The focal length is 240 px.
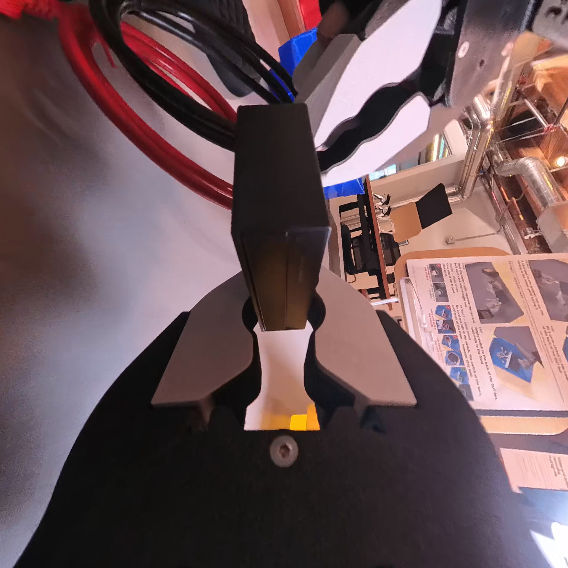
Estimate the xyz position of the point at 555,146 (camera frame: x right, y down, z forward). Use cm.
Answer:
(403.2, -203.7, 354.0)

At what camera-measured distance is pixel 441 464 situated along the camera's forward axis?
5.1 centimetres

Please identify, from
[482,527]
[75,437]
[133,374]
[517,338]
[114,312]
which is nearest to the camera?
[482,527]

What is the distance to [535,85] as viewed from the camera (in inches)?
127.30

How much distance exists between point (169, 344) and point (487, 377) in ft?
1.76

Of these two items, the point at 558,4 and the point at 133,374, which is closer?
the point at 133,374

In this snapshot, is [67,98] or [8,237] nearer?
[8,237]

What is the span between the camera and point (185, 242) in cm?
16.4

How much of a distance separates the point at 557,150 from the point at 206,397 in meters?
5.68

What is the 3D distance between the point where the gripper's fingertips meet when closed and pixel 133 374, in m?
0.09

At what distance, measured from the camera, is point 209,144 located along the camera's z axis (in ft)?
0.68

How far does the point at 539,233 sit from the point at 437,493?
452.8 centimetres

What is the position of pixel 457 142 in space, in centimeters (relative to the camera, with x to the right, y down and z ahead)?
(339.2, -276.6, 466.6)

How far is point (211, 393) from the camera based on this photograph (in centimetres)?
6.4

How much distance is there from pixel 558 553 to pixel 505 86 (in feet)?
15.96

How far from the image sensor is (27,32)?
0.10 meters

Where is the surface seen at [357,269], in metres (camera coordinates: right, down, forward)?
(0.879, -0.171, 2.837)

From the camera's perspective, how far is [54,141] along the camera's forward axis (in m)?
0.10

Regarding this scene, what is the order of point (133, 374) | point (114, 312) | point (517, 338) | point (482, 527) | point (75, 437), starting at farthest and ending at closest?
point (517, 338) > point (114, 312) > point (75, 437) > point (133, 374) > point (482, 527)

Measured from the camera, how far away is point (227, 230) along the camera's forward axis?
0.21 metres

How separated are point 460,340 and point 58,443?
0.54 metres

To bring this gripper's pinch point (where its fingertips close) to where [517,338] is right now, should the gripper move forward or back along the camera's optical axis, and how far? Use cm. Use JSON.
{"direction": "forward", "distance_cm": 28.8}

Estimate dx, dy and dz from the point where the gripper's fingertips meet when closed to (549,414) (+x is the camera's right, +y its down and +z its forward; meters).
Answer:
(0.433, 0.220, 0.244)

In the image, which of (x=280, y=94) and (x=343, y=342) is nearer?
(x=343, y=342)

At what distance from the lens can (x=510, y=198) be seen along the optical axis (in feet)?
12.63

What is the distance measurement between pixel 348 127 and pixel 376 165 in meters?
0.03

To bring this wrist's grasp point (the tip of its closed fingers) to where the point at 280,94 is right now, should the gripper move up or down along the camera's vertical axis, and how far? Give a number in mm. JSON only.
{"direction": "up", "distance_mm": 99}
